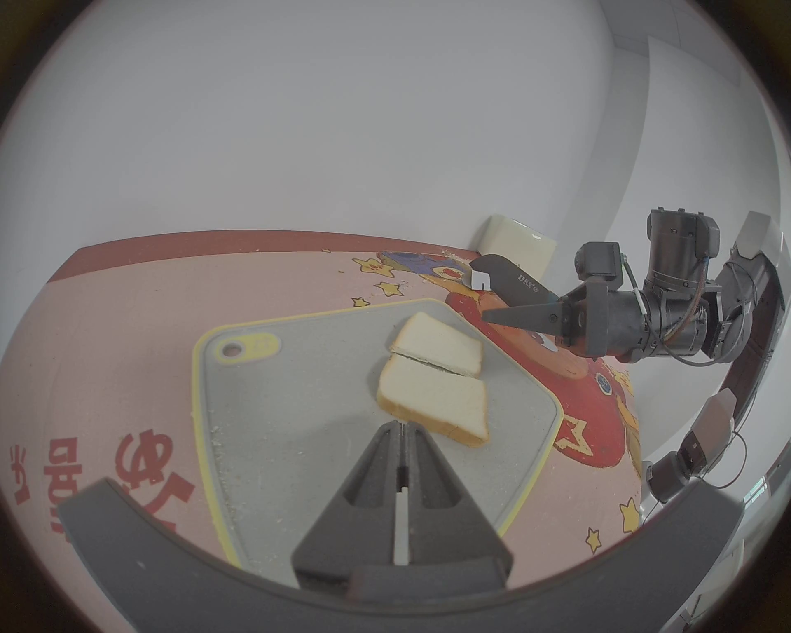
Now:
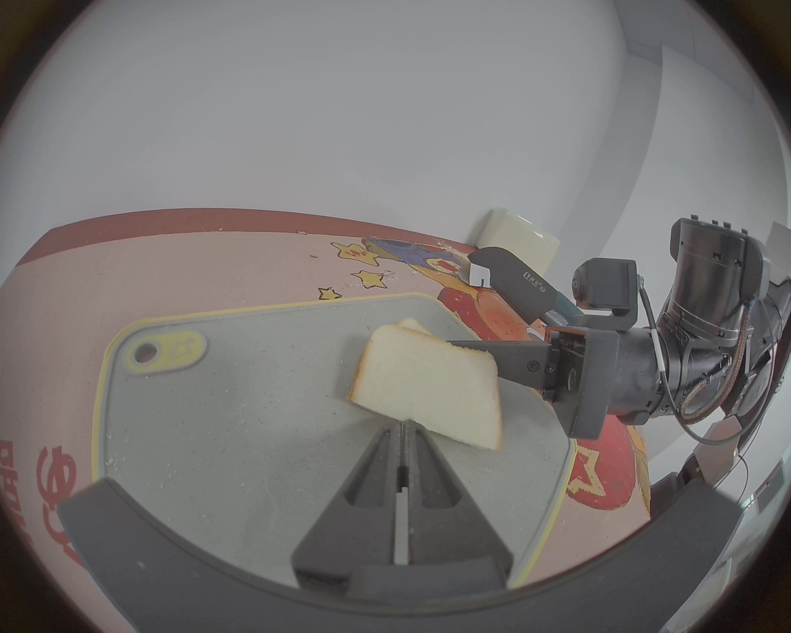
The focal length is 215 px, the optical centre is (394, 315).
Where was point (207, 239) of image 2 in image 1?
[249, 259]
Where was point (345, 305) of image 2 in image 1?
[375, 310]
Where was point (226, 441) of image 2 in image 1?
[310, 403]
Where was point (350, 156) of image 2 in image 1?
[361, 179]
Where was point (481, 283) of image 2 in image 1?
[482, 287]
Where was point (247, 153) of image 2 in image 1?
[272, 181]
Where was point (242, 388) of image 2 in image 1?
[314, 369]
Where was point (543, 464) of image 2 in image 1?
[533, 423]
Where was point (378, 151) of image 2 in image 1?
[386, 173]
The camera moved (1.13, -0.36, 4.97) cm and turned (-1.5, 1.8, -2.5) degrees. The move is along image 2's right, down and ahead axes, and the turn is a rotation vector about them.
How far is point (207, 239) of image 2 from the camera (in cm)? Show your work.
Match in image 1: (249, 259)
Lens distortion: too large to triangulate
Depth by eye: about 17.0 cm
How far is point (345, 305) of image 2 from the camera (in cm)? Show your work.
Match in image 1: (375, 310)
Lens distortion: small
Corrected for the turn = (375, 310) rotated by (1.5, -1.8, 2.5) degrees = (369, 303)
Parallax in x = 369 - 345 = 24 px
Pixels from centre = 369 - 394 = -25 px
Depth = (focal length * move right - pixels from centre * move ahead) / parallax = (215 * 1.13 - (-25) * 4.97) / 24 = (242.95 - (-124.25)) / 24 = 367.2 / 24 = 15.3 cm
